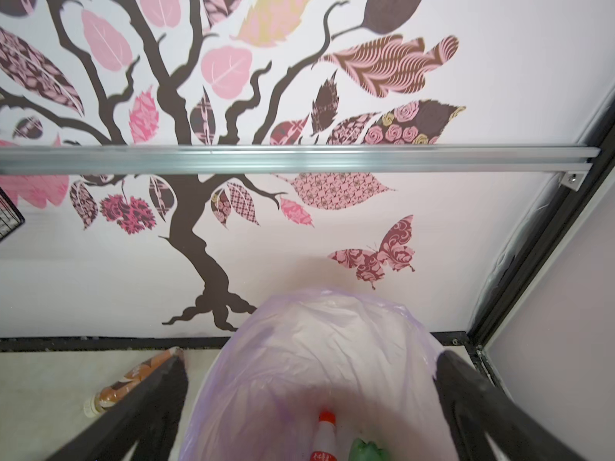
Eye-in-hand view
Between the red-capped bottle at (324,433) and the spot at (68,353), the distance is 567 millimetres.
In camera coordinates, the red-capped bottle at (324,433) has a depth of 440 millimetres.
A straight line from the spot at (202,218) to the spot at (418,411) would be 417 millimetres long.
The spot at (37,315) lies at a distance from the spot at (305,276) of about 593 millimetres.
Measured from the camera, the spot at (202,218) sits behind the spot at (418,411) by 131 millimetres.
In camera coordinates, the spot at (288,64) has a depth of 313 millimetres.
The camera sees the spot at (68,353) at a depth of 577 millimetres.
